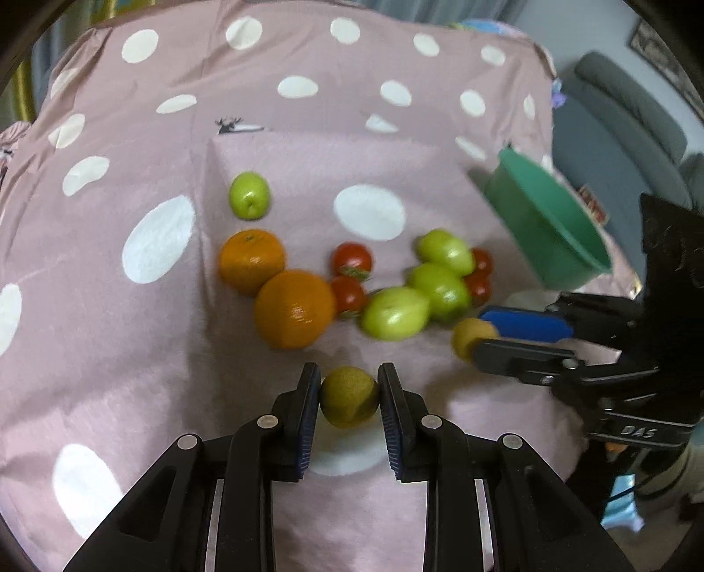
Operator: Distance of the small yellow-green fruit at (x=349, y=397) from the lens (cm)? Tell me briefly.
Robot: Close to 10.3 cm.
Operator: Which is at less depth: the point at (x=562, y=181) or the point at (x=423, y=425)? Tell me briefly.
Robot: The point at (x=423, y=425), by the look of it.
Operator: How far into the scene is the point at (x=306, y=406), counting from the camera (cm)? Tell me briefly.
Robot: Roughly 8.8 cm from the viewpoint.
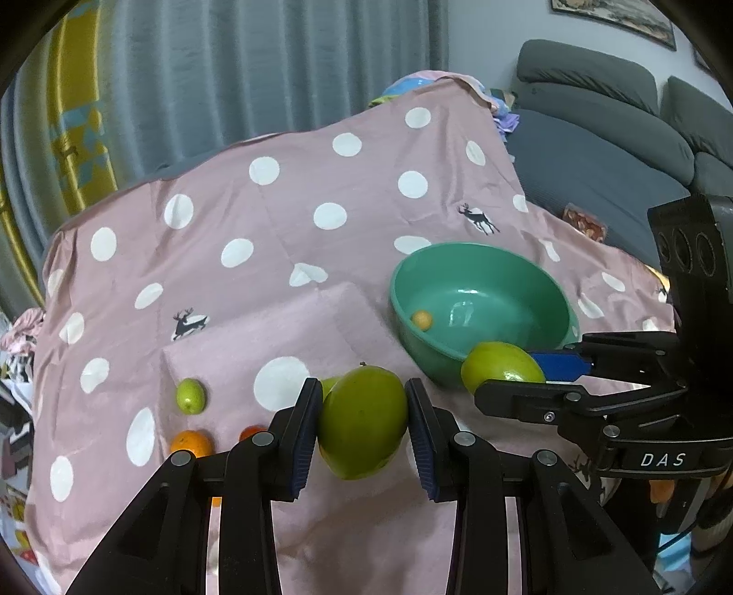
Operator: Distance of the point at (x=414, y=75) from the lens (cm)? Tell me briefly.
Robot: Close to 61.3 cm.
Operator: Which is at less depth: the point at (x=285, y=373) or the large green fruit at (x=363, y=424)? Reply in plain English.
Robot: The large green fruit at (x=363, y=424), by the look of it.
Operator: How far into the scene is the point at (x=343, y=334), counting from the camera (cm)? Tell me briefly.
Robot: Roughly 32.5 cm from the viewpoint.
